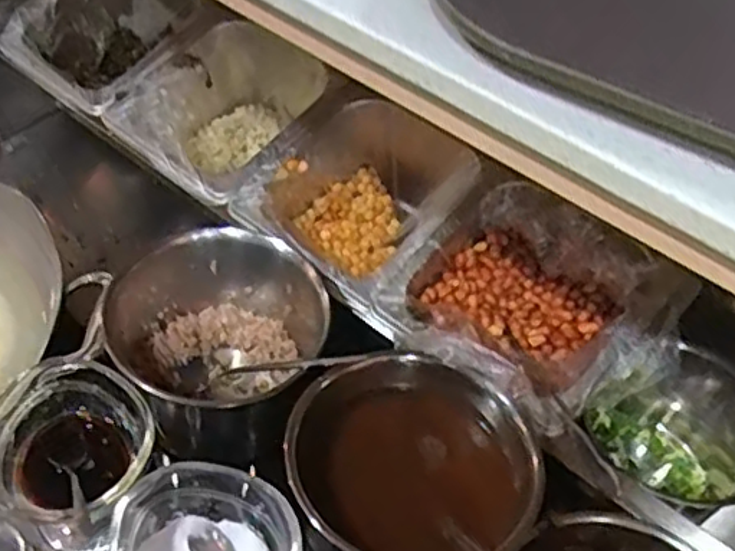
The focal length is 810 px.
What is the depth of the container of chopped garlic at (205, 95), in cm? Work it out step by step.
Endpoints: (273, 33), (155, 170)
Actual size ≈ 16.8 cm
Size in pixels = √((273 - 155)² + (170 - 33)²) = 181 px
Distance from the camera = focal length × actual size / size in pixels = 810 × 16.8 / 181 = 75.2 cm
